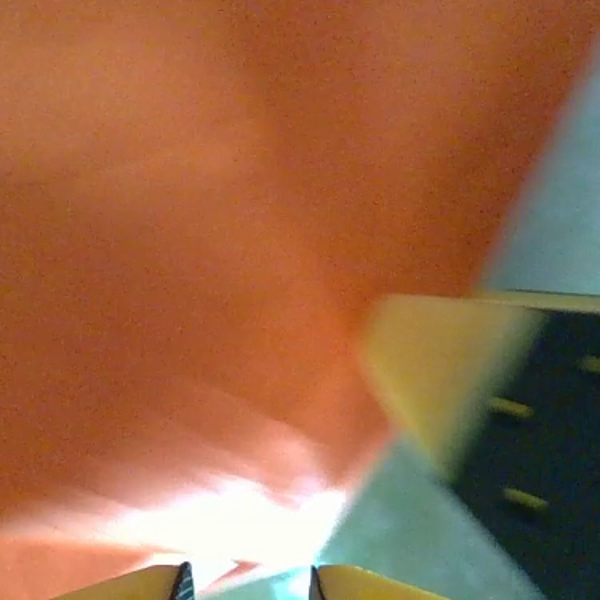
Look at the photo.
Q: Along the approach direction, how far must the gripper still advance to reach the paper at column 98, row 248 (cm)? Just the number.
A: 5.3
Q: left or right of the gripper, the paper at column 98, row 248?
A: left
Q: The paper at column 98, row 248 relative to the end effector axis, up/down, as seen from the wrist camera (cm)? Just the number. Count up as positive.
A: +3.0
